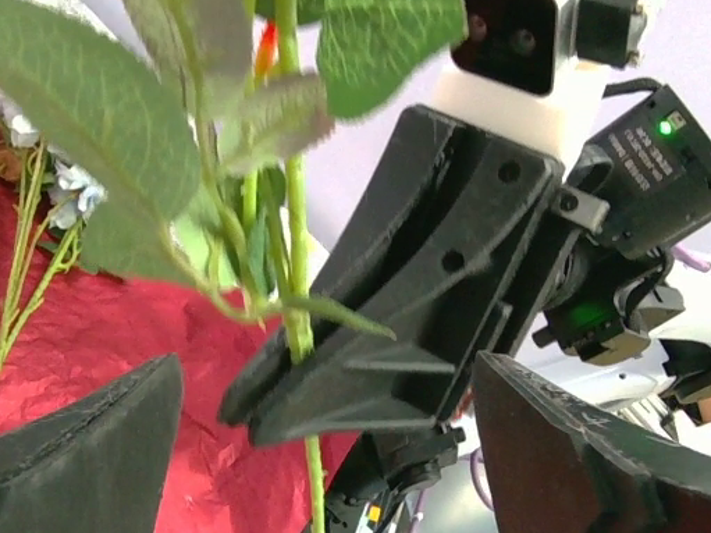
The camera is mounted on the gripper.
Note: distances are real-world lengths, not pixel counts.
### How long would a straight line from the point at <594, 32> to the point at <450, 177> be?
6.2 cm

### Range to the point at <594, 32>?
19.2 cm

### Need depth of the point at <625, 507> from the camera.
7.1 cm

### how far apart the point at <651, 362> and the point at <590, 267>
24.2 cm

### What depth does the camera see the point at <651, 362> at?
49.7 cm

